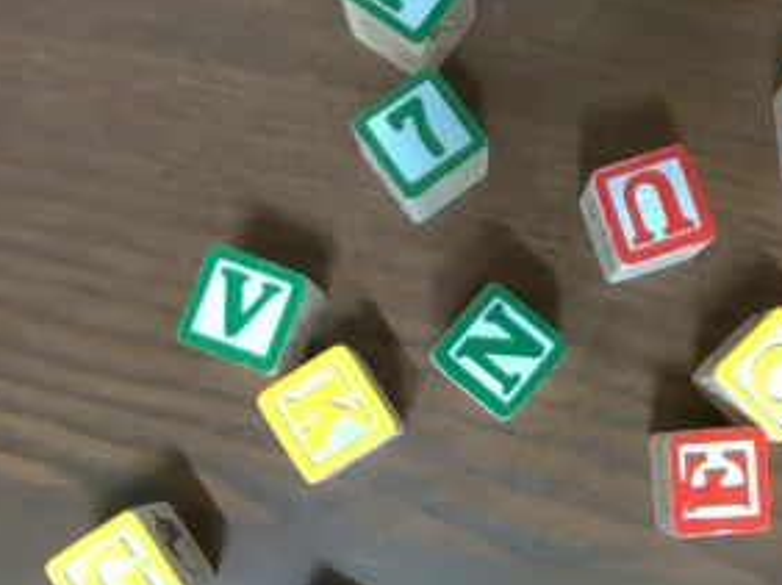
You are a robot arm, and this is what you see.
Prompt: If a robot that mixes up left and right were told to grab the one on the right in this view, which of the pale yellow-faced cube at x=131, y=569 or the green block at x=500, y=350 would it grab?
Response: The pale yellow-faced cube.

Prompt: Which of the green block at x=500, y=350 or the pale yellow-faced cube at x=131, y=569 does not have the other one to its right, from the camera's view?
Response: The green block.

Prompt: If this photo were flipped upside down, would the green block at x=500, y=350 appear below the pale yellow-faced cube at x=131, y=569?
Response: Yes.

